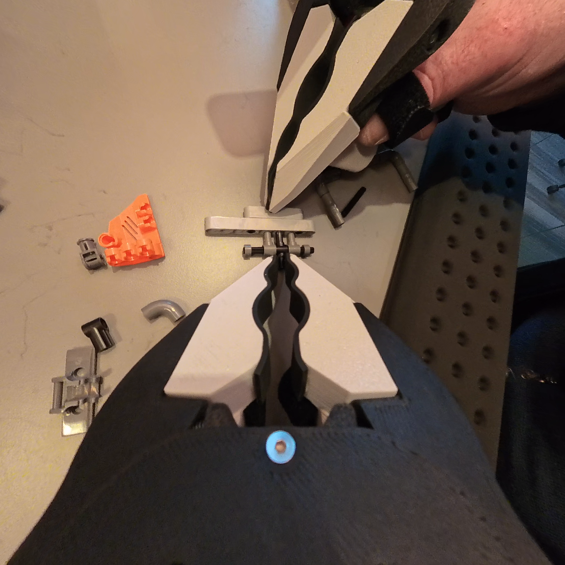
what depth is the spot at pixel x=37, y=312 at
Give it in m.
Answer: Depth: 0.115m.
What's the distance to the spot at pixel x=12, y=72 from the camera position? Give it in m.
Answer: Looks like 0.132m.
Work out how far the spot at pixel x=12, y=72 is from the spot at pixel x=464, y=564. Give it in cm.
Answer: Looks like 25.8cm.
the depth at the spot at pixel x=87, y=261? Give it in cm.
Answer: 12.0cm from the camera.
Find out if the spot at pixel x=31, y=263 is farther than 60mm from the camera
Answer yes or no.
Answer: Yes
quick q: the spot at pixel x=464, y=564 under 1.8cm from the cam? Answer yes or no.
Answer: No
